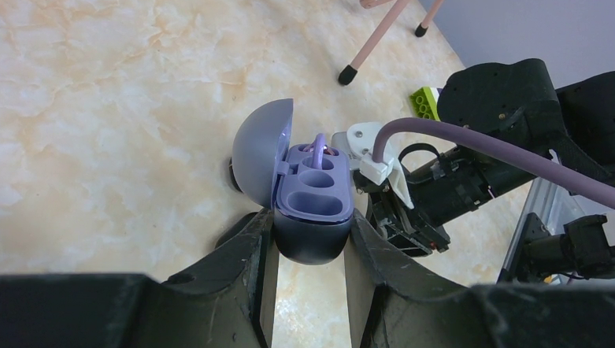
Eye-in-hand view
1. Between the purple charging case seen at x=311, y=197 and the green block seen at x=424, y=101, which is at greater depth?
the green block
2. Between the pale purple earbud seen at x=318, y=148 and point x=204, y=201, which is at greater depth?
point x=204, y=201
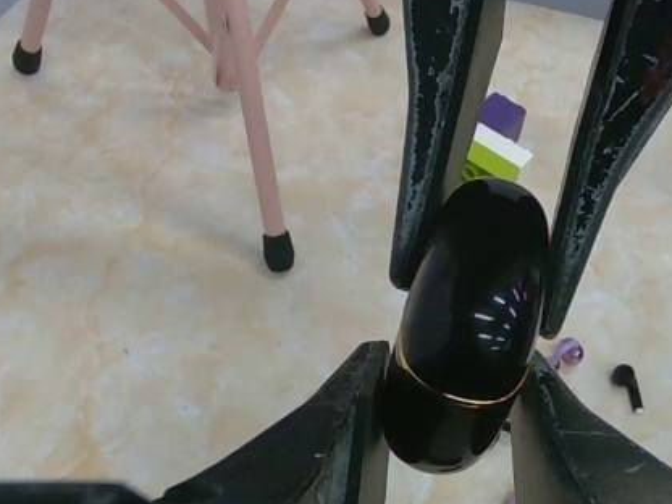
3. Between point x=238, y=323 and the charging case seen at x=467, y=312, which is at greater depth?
point x=238, y=323
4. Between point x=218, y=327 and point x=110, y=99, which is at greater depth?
point x=110, y=99
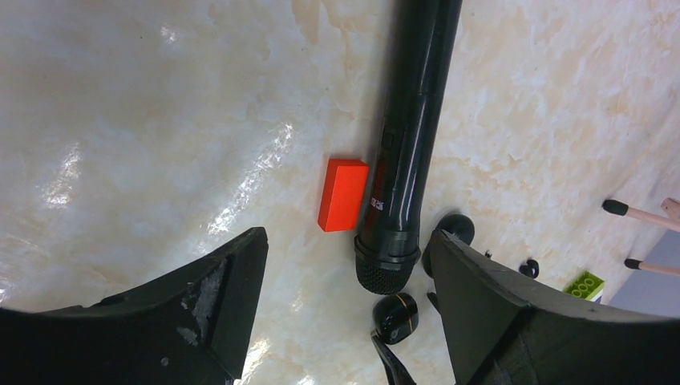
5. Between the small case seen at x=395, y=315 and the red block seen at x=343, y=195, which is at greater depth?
the small case
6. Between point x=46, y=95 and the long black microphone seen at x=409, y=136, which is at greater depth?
the long black microphone seen at x=409, y=136
